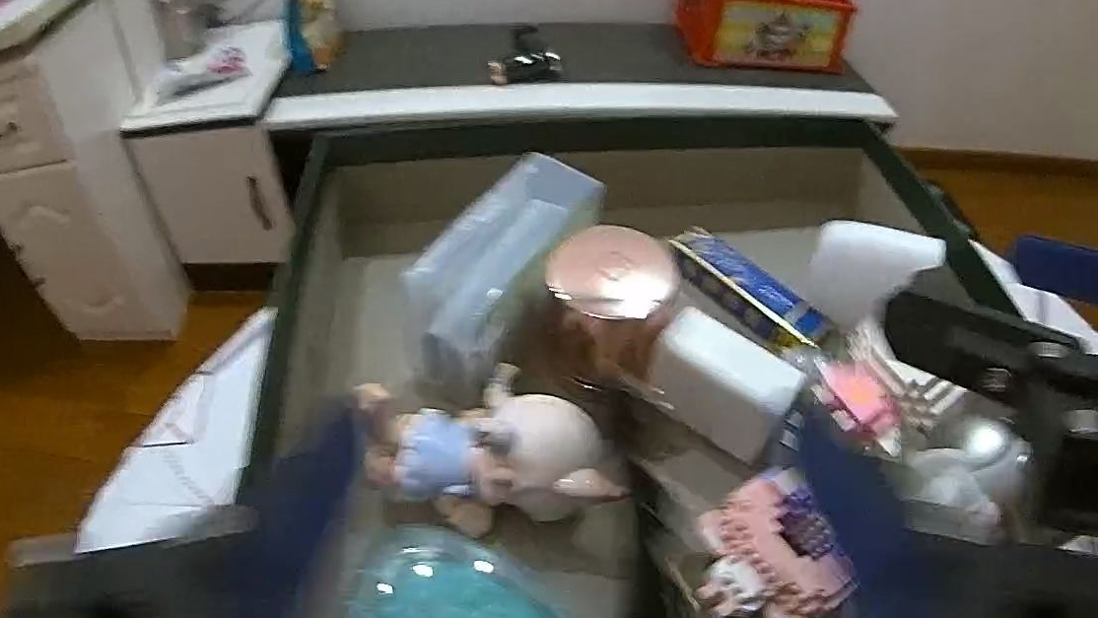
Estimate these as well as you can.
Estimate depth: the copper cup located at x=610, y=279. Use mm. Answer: approximately 206 mm
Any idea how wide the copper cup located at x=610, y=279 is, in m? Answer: approximately 0.04 m
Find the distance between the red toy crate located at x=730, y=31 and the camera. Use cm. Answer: approximately 109 cm
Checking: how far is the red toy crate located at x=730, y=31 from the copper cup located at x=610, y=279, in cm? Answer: approximately 101 cm
